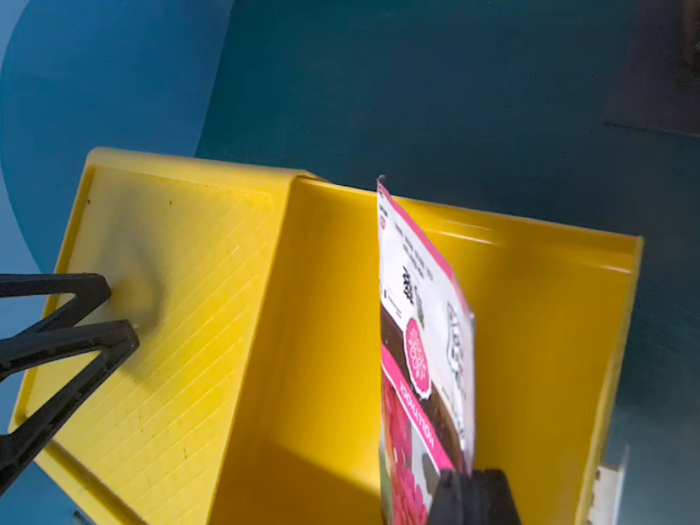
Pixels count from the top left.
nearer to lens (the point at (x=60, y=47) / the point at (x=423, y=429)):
the point at (x=423, y=429)
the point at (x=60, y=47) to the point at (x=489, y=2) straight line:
53.1 centimetres
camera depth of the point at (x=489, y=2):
42.2 centimetres
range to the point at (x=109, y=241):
31.4 centimetres
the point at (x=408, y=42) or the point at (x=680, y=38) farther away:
the point at (x=408, y=42)
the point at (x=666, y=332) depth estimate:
27.7 centimetres
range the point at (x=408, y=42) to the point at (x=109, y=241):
34.5 centimetres
